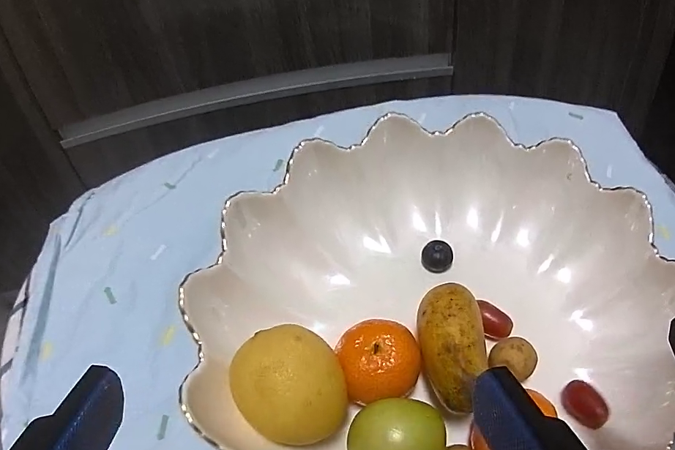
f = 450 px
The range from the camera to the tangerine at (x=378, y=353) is 0.217 m.
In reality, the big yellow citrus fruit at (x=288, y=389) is 0.052 m wide.
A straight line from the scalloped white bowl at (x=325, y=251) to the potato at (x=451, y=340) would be 0.110 m long.
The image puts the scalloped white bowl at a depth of 0.289 m.
